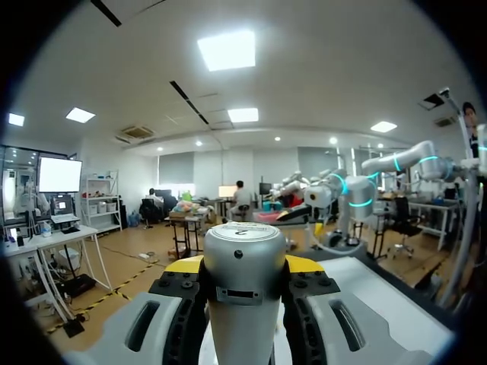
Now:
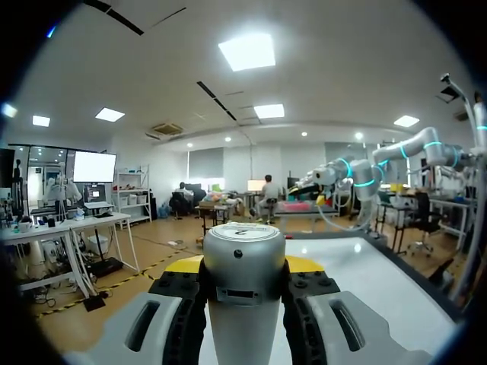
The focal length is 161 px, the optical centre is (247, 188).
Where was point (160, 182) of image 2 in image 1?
[129, 189]
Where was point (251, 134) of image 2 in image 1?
[223, 138]
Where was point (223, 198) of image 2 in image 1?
[194, 207]
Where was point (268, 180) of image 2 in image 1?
[240, 186]
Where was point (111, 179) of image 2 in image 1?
[77, 189]
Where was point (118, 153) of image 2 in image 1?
[87, 158]
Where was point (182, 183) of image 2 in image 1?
[151, 189]
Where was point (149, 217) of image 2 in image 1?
[119, 225]
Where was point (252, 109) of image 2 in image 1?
[225, 112]
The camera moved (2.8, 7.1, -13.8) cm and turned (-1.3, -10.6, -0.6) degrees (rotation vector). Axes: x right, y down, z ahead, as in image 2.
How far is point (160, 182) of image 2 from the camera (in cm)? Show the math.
Match in image 1: (129, 189)
Lens distortion: too large to triangulate
Depth by eye ≈ 490.9 cm
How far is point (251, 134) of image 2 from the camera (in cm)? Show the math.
Match in image 1: (223, 138)
Lens distortion: small
Without the rotation = (223, 138) rotated by (1.3, 10.6, 0.6) degrees = (253, 134)
Parallax in x = 253 - 251 = 2 px, too small to triangulate
Depth by eye ≈ 445.5 cm
